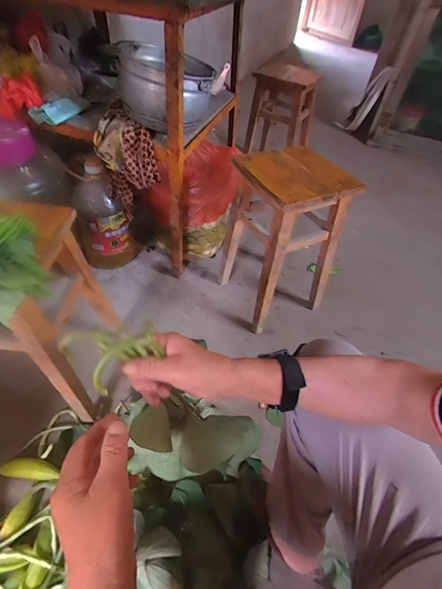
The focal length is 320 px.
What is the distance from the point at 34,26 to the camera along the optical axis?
87.4cm

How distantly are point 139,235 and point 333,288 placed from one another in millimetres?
785

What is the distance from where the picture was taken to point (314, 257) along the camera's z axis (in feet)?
3.778

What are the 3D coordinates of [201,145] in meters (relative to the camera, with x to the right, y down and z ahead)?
(-0.064, -0.499, 1.058)

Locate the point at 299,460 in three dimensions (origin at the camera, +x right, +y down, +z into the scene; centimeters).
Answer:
(11.5, 24.2, 46.0)

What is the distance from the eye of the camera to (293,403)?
1.170ft

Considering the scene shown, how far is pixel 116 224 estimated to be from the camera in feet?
3.130

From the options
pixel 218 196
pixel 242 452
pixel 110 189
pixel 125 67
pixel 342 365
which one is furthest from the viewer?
pixel 218 196

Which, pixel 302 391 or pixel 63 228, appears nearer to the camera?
pixel 302 391

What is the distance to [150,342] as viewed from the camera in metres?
0.330

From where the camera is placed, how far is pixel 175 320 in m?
0.957

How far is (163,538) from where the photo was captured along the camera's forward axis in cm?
49.4

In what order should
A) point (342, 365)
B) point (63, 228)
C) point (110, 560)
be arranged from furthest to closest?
point (63, 228)
point (342, 365)
point (110, 560)

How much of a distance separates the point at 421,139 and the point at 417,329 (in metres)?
1.164

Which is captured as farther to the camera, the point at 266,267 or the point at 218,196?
the point at 218,196

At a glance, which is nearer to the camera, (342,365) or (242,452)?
(342,365)

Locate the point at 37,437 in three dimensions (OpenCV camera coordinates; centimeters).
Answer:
(-40.6, 31.7, 69.8)

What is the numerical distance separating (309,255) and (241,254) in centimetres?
24.8

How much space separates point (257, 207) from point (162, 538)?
752 mm

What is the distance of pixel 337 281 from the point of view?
1141 mm

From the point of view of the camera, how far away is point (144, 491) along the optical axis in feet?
1.951

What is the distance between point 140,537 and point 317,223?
785 millimetres

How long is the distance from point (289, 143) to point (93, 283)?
107.1 centimetres
